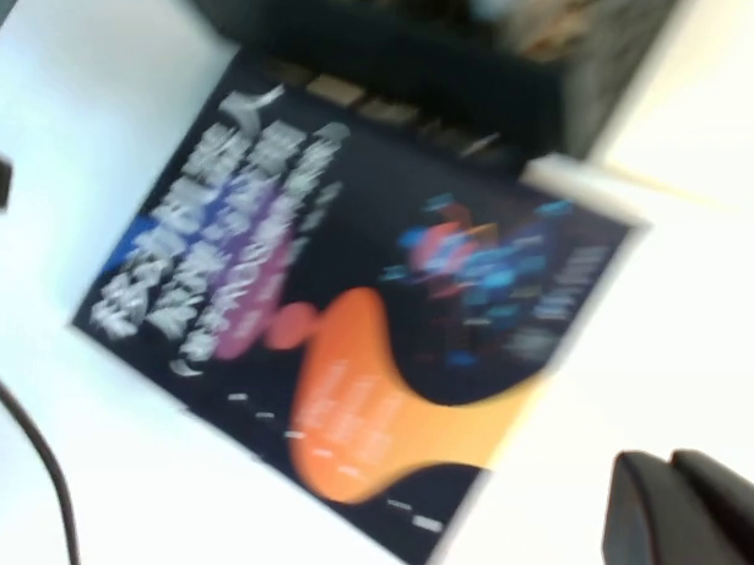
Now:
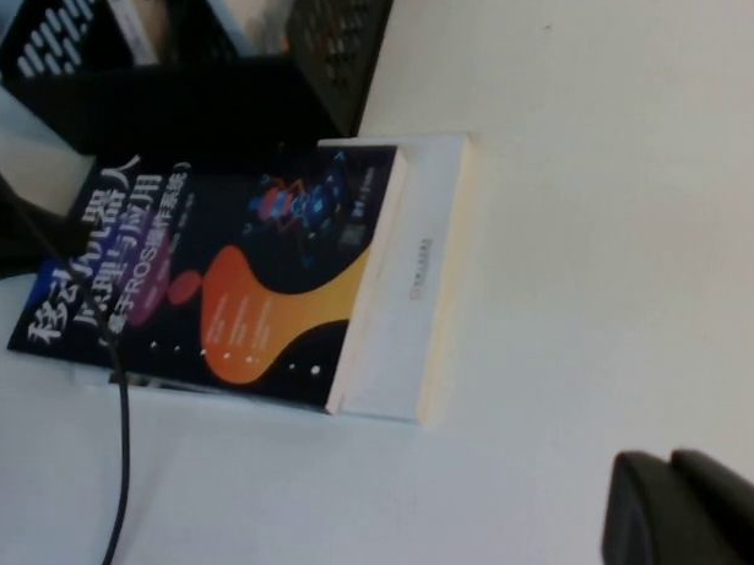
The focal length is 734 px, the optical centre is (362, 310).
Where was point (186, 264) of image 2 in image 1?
[302, 292]
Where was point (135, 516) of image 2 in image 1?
out of view
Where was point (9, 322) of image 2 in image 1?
[74, 271]
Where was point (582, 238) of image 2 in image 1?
out of view
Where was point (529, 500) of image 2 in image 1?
out of view
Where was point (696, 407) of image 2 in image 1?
out of view
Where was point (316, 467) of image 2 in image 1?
out of view
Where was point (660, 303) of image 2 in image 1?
out of view
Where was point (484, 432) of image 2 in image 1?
out of view
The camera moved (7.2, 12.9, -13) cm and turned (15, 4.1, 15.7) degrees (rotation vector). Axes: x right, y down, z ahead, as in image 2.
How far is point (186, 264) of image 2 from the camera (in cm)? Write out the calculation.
In image 1: (302, 292)
Lens distortion: small
Corrected for the turn = (302, 292) rotated by (-15, -4.1, -15.7) degrees = (271, 511)
Parallax in y = 511 - 264 = 247 px
Pixels from centre = 511 - 310 = 201 px
Depth = (focal length * move down - pixels from centre * move ahead) / parallax = (734 * 12.9 - 201 * (-13)) / 247 = (9468.6 - (-2613)) / 247 = 12081.6 / 247 = 48.9 cm
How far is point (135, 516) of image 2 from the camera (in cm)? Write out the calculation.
In image 1: out of view, so can't triangulate
Depth ~ 43.2 cm
